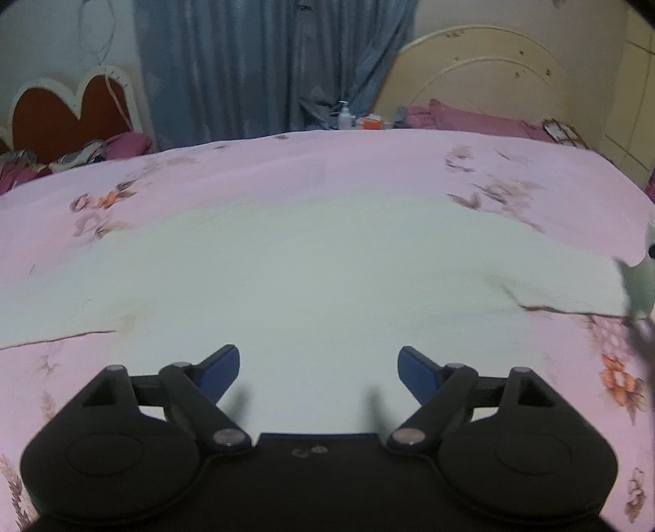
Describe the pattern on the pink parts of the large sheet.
The pink parts have a printed pattern of flowers and leaves, some of them orange.
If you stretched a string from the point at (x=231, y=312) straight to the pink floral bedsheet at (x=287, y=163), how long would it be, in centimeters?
25.5 cm
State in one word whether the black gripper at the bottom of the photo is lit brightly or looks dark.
Dark
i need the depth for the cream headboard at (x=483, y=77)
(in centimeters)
126.9 cm
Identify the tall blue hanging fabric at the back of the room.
It is a curtain.
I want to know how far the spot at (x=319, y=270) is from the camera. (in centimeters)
28.4 cm
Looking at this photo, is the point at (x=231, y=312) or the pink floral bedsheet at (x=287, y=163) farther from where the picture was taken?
The pink floral bedsheet at (x=287, y=163)
